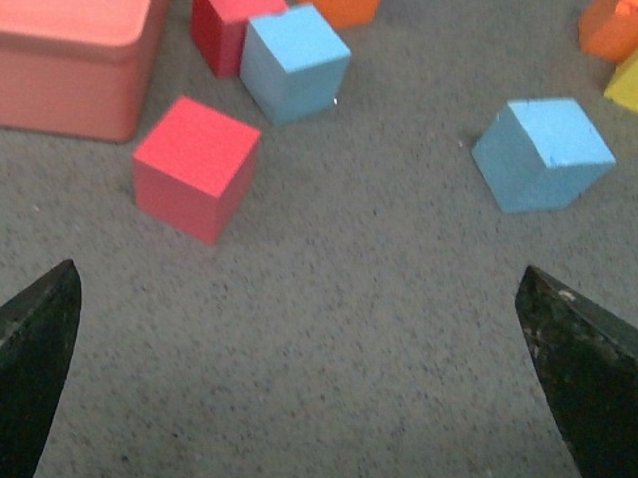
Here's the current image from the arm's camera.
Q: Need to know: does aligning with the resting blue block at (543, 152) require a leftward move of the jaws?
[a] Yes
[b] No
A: [b]
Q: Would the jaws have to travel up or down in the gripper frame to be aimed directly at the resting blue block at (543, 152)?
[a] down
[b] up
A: [a]
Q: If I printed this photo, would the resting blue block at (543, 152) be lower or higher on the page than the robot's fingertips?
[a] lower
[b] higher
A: [b]
